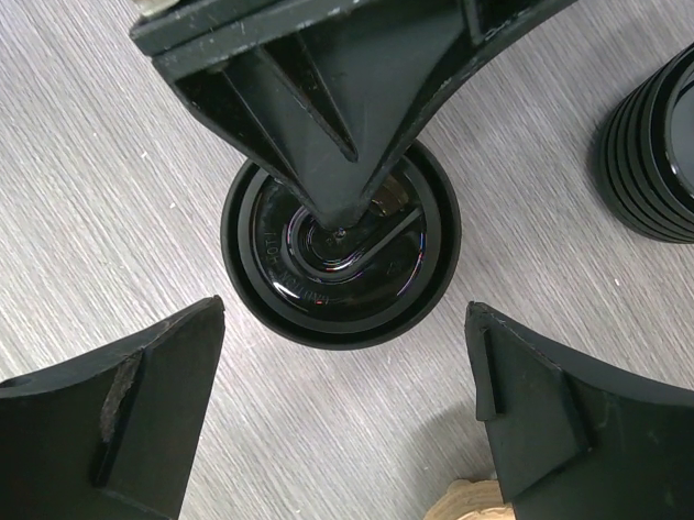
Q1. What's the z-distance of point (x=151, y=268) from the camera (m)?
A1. 0.263

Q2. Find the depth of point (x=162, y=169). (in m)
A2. 0.259

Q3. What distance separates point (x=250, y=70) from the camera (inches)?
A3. 4.0

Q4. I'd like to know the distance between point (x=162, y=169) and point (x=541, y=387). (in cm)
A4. 24.1

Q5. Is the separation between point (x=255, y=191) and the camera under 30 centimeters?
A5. yes

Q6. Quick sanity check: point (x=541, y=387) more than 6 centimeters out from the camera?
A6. yes

